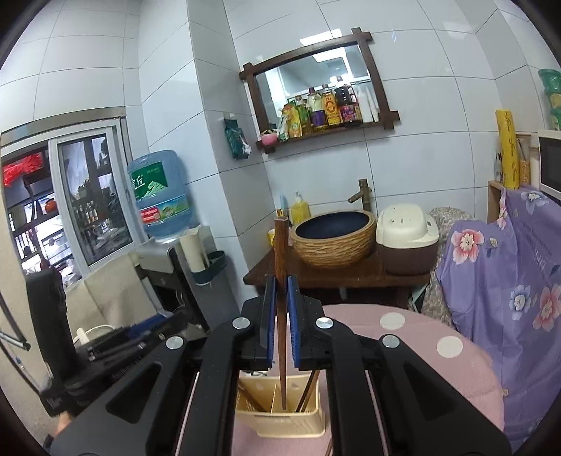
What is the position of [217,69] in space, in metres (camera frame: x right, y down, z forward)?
(-0.331, -0.818, 0.867)

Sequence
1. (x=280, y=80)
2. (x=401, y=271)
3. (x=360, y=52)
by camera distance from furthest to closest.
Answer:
1. (x=280, y=80)
2. (x=360, y=52)
3. (x=401, y=271)

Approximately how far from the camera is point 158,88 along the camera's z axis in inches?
33.67

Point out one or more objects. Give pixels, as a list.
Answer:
- holder (281, 419)

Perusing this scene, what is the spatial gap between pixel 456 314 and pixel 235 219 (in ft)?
3.217

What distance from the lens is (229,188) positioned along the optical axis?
942mm

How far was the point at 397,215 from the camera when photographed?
680 mm

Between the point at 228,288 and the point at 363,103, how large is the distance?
3.766 ft

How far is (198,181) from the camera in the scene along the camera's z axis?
0.946 metres

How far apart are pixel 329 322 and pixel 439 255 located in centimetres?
77.8

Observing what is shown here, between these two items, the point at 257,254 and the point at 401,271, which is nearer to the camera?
the point at 401,271

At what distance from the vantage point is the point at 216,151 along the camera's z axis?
2.865ft

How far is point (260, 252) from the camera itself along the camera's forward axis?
1112 millimetres

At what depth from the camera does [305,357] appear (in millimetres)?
65

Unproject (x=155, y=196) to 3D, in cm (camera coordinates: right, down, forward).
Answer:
(-53.5, -12.9, 80.2)

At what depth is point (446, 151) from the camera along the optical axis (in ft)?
2.577

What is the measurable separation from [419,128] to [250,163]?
89.4cm
